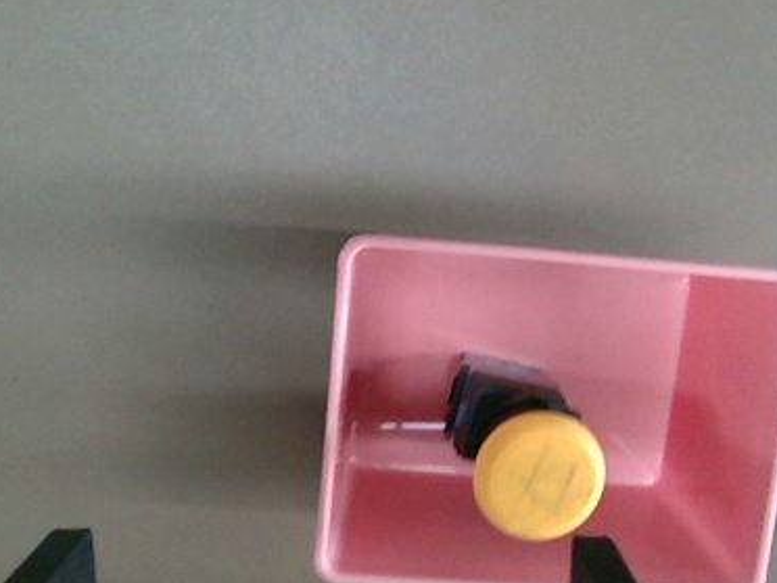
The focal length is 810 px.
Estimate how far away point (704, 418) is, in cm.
29.8
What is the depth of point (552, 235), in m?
0.308
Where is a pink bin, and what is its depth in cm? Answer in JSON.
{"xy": [673, 356], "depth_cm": 31.8}
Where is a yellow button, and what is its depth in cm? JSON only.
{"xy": [539, 475], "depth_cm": 23.6}
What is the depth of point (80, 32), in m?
0.286
